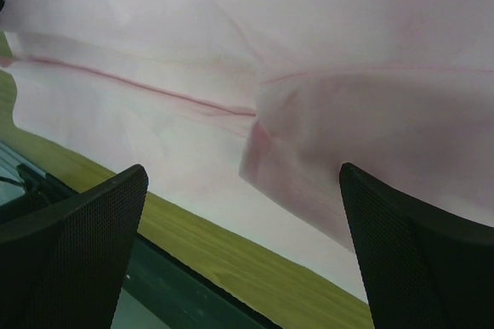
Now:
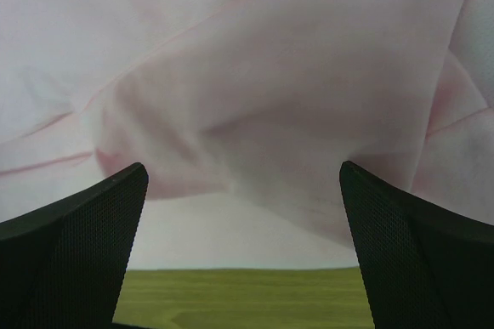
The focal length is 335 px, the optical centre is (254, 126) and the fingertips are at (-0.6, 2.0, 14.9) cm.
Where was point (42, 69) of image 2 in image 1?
[230, 16]
